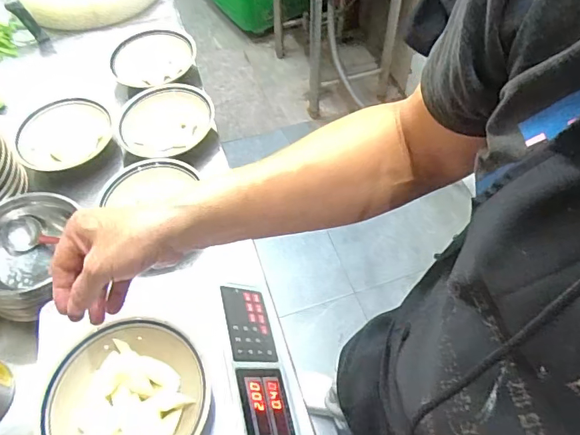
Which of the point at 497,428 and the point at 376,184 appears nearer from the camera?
the point at 497,428

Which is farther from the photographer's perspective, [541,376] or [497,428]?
[497,428]

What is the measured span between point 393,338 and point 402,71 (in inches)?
70.41

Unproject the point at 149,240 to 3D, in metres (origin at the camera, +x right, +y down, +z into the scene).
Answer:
(-0.119, 0.019, 0.398)

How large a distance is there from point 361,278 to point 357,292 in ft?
0.17

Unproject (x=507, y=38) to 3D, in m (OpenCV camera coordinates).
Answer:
(0.121, -0.100, 0.260)

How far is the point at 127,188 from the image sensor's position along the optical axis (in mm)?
863

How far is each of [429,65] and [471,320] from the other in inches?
7.23

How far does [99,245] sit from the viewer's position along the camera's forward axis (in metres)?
0.40

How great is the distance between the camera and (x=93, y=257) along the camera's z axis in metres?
0.40

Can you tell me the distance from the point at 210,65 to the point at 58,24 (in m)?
1.08

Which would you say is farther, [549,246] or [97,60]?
[97,60]

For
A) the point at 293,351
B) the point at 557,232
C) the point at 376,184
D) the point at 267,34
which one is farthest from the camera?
the point at 267,34

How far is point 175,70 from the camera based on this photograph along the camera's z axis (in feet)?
3.35

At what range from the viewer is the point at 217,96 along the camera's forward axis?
194.8 centimetres

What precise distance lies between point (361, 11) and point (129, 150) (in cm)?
137.1

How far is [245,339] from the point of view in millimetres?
676

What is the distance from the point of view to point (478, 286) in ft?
1.00

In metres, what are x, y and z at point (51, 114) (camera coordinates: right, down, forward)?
(-0.472, -0.205, 0.936)

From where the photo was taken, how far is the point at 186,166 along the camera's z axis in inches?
34.73

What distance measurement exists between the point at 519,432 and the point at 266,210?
0.26 metres

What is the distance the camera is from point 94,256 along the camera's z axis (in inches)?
15.66

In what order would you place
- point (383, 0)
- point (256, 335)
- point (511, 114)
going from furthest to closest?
1. point (383, 0)
2. point (256, 335)
3. point (511, 114)
